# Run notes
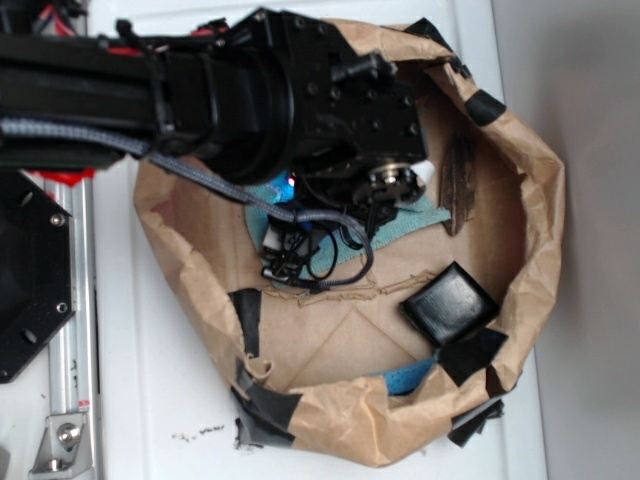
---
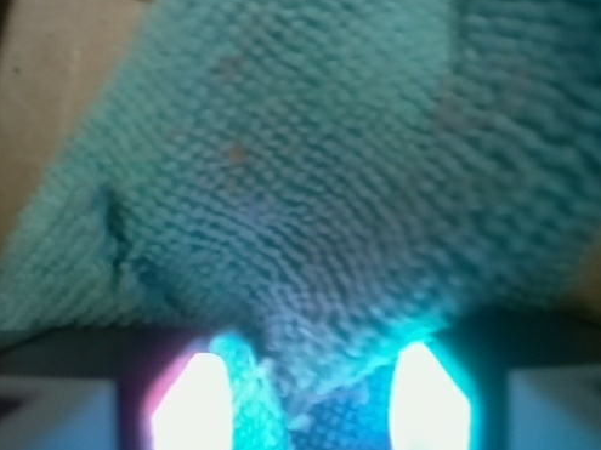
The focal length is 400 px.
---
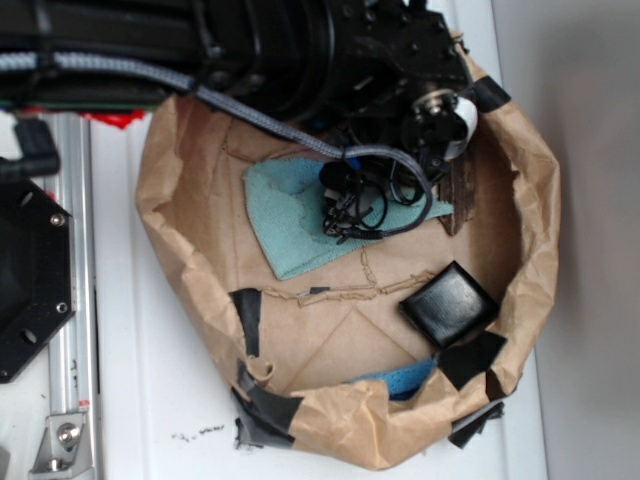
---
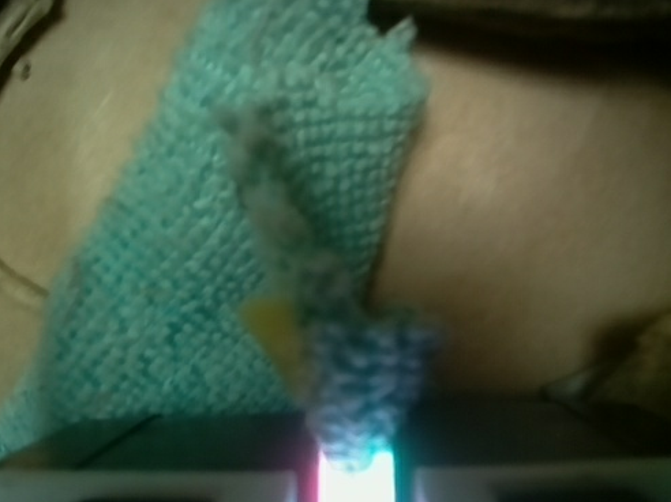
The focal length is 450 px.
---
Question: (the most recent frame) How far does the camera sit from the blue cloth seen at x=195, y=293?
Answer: Roughly 61 millimetres from the viewpoint.

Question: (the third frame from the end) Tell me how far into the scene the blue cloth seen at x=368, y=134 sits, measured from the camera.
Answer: About 52 millimetres from the camera.

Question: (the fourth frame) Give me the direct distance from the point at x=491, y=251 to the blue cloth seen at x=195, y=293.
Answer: My estimate is 40 millimetres.

